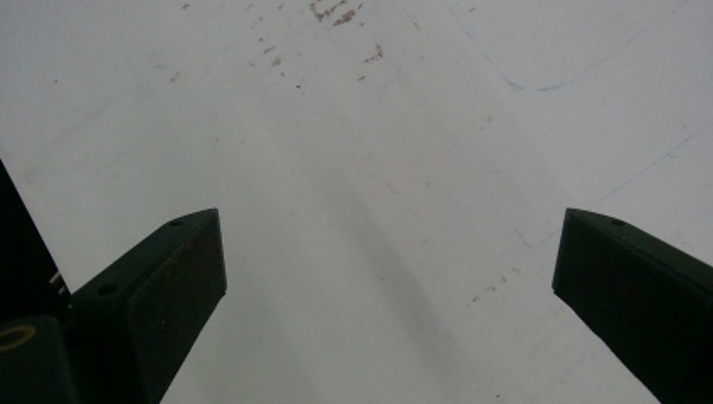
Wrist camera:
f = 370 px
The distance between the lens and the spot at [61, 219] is 23 centimetres.
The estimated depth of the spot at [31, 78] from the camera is 24 centimetres.
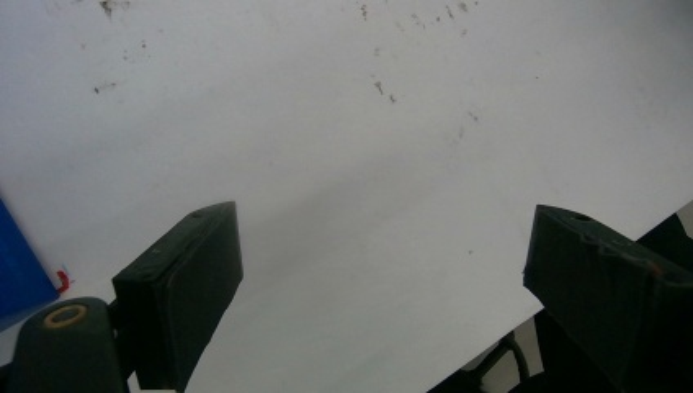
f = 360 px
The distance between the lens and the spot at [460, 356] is 20 centimetres.
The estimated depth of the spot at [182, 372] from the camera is 7 centimetres.
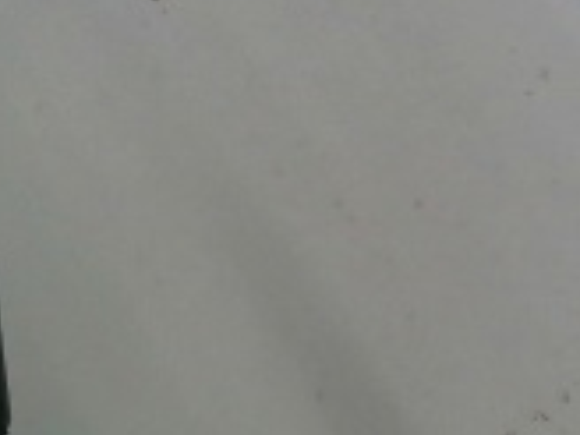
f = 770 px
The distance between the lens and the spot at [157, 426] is 22 centimetres.
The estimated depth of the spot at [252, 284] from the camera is 23 centimetres.
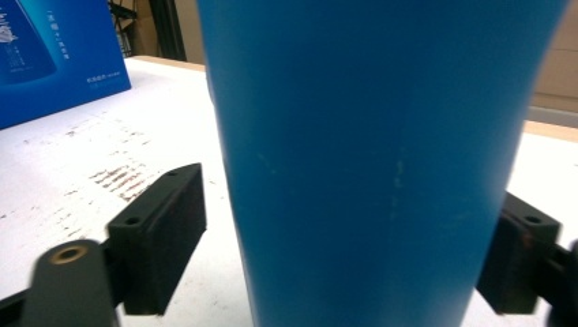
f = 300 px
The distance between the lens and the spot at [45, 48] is 36 centimetres.
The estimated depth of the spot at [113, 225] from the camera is 6 centimetres.
